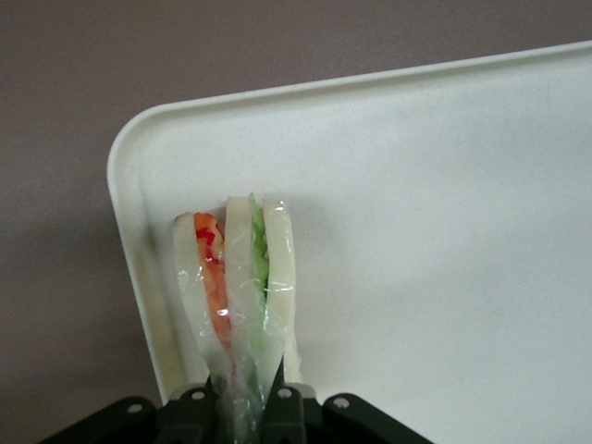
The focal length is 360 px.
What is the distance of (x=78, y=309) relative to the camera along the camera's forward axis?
0.19 metres

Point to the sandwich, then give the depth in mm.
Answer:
(235, 288), 139 mm

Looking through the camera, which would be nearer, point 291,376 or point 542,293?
point 291,376

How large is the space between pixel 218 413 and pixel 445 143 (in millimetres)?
171

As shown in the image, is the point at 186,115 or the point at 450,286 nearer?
the point at 186,115

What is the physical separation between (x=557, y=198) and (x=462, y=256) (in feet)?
0.22

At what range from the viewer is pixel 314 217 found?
193mm

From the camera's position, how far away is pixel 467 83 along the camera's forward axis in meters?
0.19

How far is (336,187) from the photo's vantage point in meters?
0.19

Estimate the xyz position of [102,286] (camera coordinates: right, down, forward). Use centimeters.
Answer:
(-10.4, 3.2, 19.0)

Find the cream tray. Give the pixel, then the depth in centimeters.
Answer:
(443, 231), 20.2 centimeters

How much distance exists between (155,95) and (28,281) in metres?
0.12

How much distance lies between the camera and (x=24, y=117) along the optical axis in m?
0.18

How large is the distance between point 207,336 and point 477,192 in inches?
6.41

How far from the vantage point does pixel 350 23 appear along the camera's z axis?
18.5 cm

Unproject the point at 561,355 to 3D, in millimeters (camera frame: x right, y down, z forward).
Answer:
(160, 79, 218)

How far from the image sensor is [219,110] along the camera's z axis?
0.18m

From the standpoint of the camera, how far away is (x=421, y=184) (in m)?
0.20

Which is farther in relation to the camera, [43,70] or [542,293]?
[542,293]
